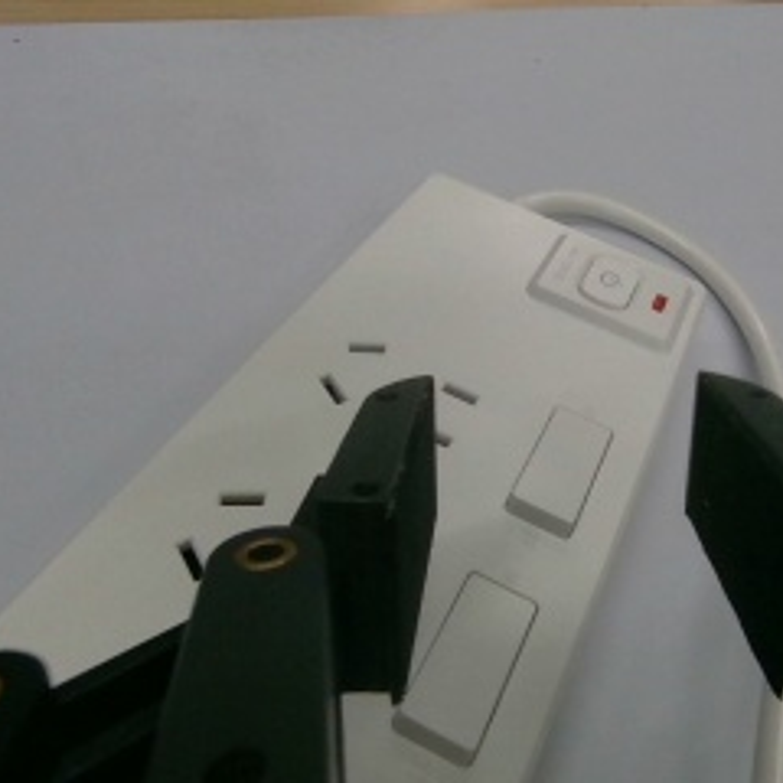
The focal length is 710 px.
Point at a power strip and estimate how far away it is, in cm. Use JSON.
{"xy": [484, 301], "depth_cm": 17.2}
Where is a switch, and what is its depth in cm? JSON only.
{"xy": [448, 709], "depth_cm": 11.1}
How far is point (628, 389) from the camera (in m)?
0.162
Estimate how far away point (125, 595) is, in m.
0.115
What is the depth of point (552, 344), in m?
0.167
